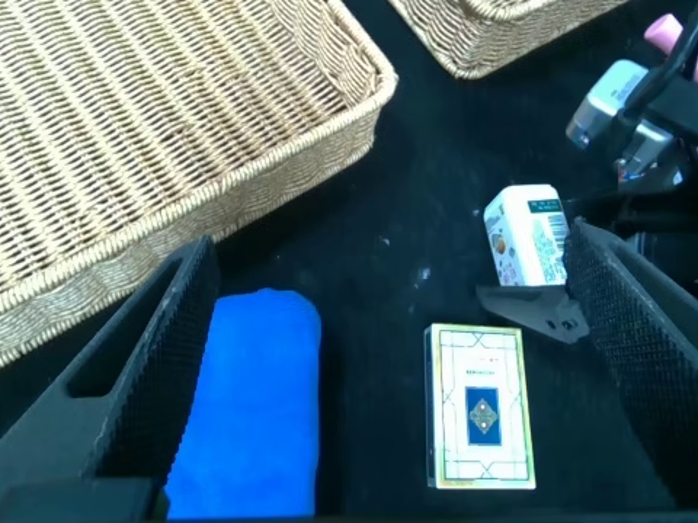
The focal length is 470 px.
What's the depth of the spot at pixel x=438, y=445 in this frame, in mm? 270 millimeters.
closer one? the spot at pixel x=306, y=282 / the spot at pixel x=439, y=96 The spot at pixel x=306, y=282.
How distant is the spot at pixel x=307, y=397 from the spot at pixel x=306, y=282, in mm? 87 millimeters.
Distance of the spot at pixel x=439, y=96 relative to the spot at pixel x=127, y=77, in mm? 238 millimeters.
checking depth order, the spot at pixel x=307, y=397 or the spot at pixel x=127, y=77 nearer the camera? The spot at pixel x=307, y=397.
